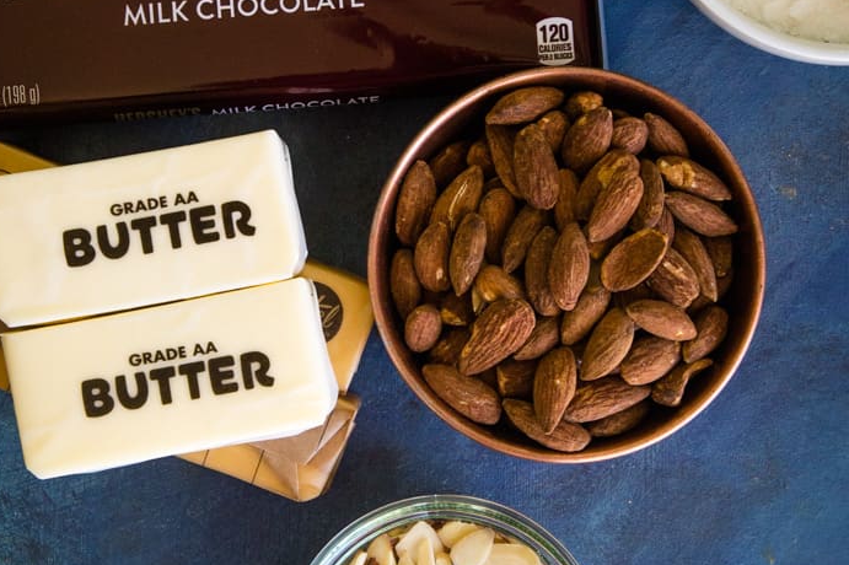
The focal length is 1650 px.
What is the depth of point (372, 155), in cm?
46.3
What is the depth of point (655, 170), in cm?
41.3
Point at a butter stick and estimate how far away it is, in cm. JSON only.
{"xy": [139, 229], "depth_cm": 41.5}
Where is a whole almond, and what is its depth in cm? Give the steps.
Position in the image: (568, 267)
Endpoints: (563, 310), (574, 220)
Apparent size = sqrt((574 - 563)^2 + (310 - 220)^2) = 91 px
Physical size ≈ 2.2 cm
Distance = focal length * physical size / apparent size = 1650 * 2.2 / 91 = 39.9 cm
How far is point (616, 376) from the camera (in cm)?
41.5
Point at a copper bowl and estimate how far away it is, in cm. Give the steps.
Position in the image: (731, 300)
Endpoints: (381, 193), (758, 317)
Apparent size = sqrt((758 - 381)^2 + (317 - 193)^2) = 397 px
Physical size ≈ 10.0 cm
Distance = focal length * physical size / apparent size = 1650 * 10.0 / 397 = 41.6 cm
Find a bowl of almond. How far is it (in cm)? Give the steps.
Position in the image: (567, 264)
Endpoints: (369, 281), (761, 246)
Apparent size = sqrt((761 - 369)^2 + (281 - 246)^2) = 394 px
Physical size ≈ 9.9 cm
Distance = focal length * physical size / apparent size = 1650 * 9.9 / 394 = 41.5 cm
